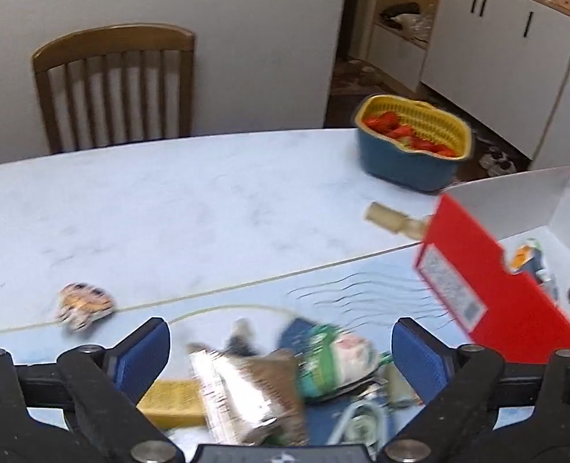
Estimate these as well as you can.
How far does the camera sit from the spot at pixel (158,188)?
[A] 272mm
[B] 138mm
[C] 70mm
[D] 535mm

[D]

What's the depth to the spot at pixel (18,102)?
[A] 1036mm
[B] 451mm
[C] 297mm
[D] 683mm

[A]

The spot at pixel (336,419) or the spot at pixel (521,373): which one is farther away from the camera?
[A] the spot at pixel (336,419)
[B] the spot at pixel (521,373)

[A]

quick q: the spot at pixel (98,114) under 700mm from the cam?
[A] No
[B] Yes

[A]

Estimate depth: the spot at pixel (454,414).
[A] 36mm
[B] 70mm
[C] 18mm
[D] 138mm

[B]

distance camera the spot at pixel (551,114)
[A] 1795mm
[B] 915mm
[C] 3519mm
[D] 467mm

[A]

